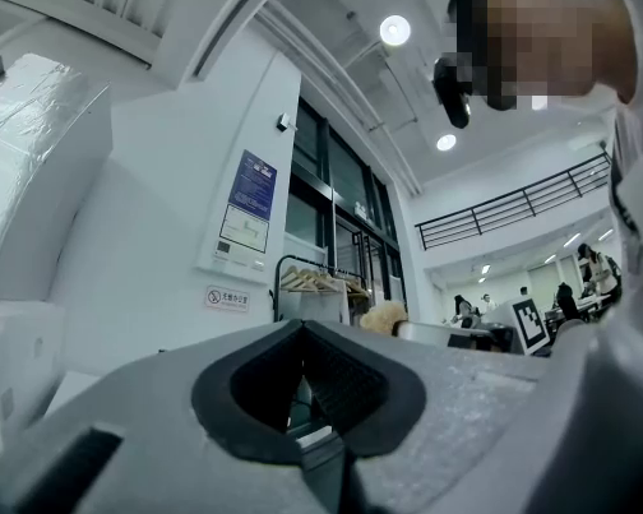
Question: Say which is nearer to the lens: point (476,271) or point (200,117).
Answer: point (200,117)

Question: Camera-wise, point (356,217) or point (327,230), which is closer?
Answer: point (327,230)

Question: How far are point (274,285) and point (327,230) from each other?
Answer: 1.34 metres

Question: Point (200,117) and point (476,271): distance?
Answer: 6.90 metres

Question: how far away is point (352,212) from the camera in this shot
Answer: 2.79 metres

Question: how far away is point (356,217) from point (365,220)
Answer: 0.29 metres

Question: What's the distance to point (274,285) from the camera position?
Answer: 1.15 metres

Question: Depth reading at point (365,220)?
Answer: 3.07 metres

